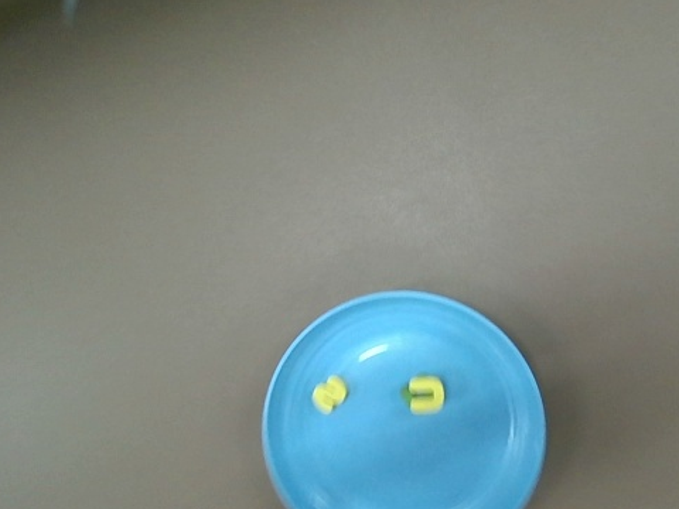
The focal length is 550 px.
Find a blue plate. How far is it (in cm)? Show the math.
Pixel: (403, 491)
Endpoints: (263, 430), (543, 430)
Span in pixels = 543 - 263 = 280 px
Physical span ≈ 19.7 cm
Depth = focal length · physical span / span in pixels = 550 · 19.7 / 280 = 38.7 cm
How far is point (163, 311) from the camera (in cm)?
40.7
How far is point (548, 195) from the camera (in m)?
0.389
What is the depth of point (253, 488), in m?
0.417
